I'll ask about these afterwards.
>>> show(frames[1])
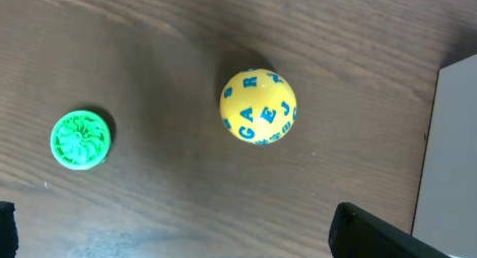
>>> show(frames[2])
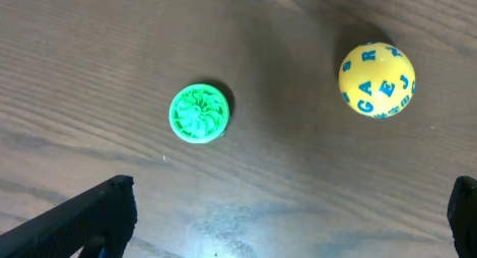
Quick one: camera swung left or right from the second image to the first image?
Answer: Right.
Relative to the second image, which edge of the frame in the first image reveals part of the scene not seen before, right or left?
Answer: Right.
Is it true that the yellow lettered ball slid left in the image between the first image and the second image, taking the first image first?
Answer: No.
